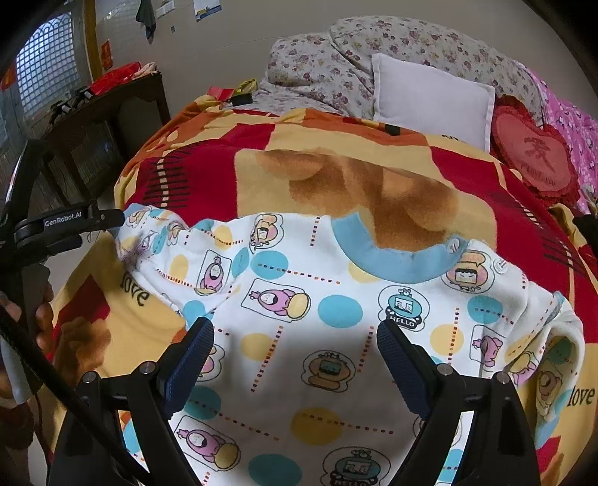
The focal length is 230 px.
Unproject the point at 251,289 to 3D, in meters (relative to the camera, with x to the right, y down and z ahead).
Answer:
(-0.033, 0.025, 0.173)

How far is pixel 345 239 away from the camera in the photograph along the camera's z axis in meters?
0.171

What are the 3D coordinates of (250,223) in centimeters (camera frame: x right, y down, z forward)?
(-3.9, -3.0, 20.1)

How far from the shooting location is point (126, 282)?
194 mm

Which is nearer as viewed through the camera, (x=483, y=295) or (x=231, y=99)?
(x=483, y=295)

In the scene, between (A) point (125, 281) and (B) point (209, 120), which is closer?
(A) point (125, 281)

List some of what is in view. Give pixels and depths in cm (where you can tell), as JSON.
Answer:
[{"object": "white pillow", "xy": [429, 97], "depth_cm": 42.5}, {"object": "bed blanket", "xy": [373, 179], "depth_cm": 17.0}, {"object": "red heart cushion", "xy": [534, 153]}]

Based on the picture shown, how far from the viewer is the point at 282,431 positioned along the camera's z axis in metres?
0.110

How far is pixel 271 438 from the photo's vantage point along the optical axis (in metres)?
0.108

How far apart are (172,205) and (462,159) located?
0.425m

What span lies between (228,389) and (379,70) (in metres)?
0.781

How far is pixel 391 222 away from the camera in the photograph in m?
0.172

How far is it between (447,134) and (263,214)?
0.560 metres

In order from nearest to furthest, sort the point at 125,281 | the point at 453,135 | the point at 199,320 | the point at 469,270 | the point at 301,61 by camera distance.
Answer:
1. the point at 199,320
2. the point at 469,270
3. the point at 125,281
4. the point at 453,135
5. the point at 301,61

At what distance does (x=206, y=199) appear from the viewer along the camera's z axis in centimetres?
24.0

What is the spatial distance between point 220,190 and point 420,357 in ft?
0.754

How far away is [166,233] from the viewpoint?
20.0 cm

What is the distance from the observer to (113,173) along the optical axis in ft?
5.082
